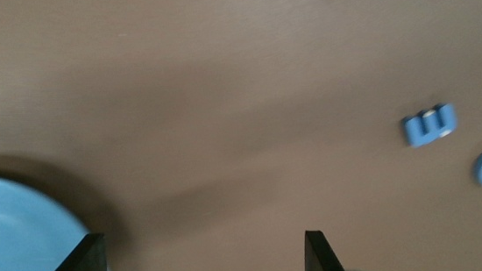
- Vertical direction from the gripper axis to the blue letter at (434, 124) in wrist view: up
- depth reading for the blue plate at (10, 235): 25.3 cm
- the blue letter at (434, 124) along-axis distance ahead of gripper: 10.2 cm
- the blue plate lateral displacement from the gripper axis: left by 15.2 cm
